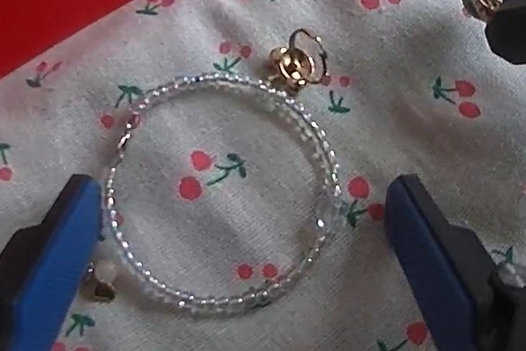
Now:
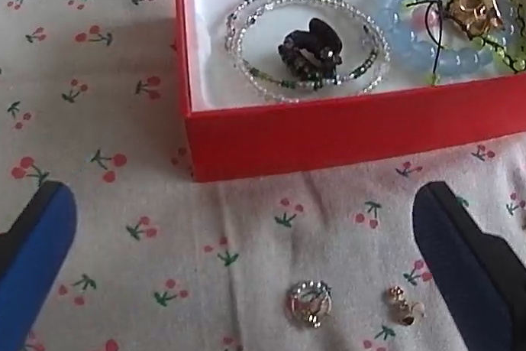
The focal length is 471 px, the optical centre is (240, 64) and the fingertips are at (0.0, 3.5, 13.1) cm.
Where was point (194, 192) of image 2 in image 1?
out of view
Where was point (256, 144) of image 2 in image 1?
out of view
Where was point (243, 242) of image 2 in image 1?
out of view
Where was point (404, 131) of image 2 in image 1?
[2, 13]
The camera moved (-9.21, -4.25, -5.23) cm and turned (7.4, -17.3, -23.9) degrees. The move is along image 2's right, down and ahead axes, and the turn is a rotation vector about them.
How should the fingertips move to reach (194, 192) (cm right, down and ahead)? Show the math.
In image 1: out of view, so can't triangulate
Estimated depth: about 18.6 cm
Right of the camera: about -1.9 cm
Down from the camera: about 5.2 cm
Offset = (right, down, depth) - fingertips = (-1.9, 5.2, 18.6) - (0.0, 3.5, 13.1) = (-1.9, 1.7, 5.5) cm
Would the fingertips close on that exact spot? no
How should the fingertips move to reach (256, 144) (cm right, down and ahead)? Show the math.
In image 1: out of view, so can't triangulate
Estimated depth: about 16.7 cm
Right of the camera = (x - centre x) * depth / focal length = (256 - 240) * 16.7 / 471 = 0.6 cm
Down from the camera = (y - centre y) * depth / focal length = (144 - 64) * 16.7 / 471 = 2.8 cm
Offset = (right, down, depth) - fingertips = (0.6, 2.8, 16.7) - (0.0, 3.5, 13.1) = (0.6, -0.7, 3.6) cm
Would the fingertips close on that exact spot? no
